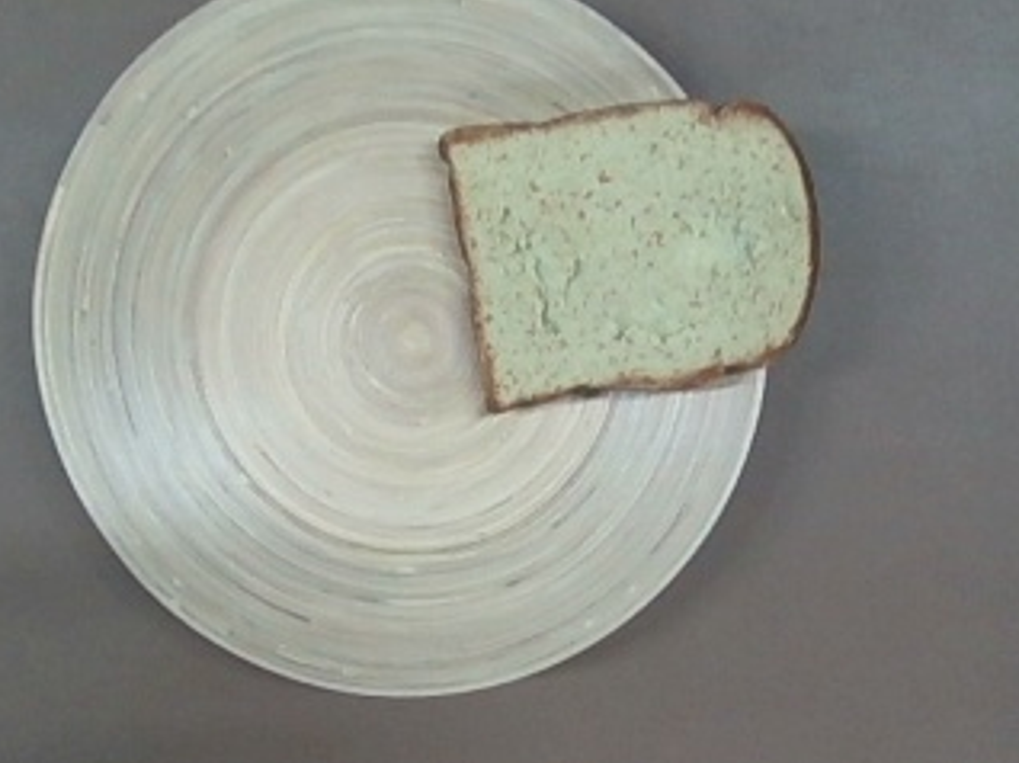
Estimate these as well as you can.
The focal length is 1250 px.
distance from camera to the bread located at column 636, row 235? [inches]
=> about 19.2 in
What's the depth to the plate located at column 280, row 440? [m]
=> about 0.543 m
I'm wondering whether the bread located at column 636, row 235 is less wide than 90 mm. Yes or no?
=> no
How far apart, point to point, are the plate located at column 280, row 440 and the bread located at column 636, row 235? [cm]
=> about 17.8 cm
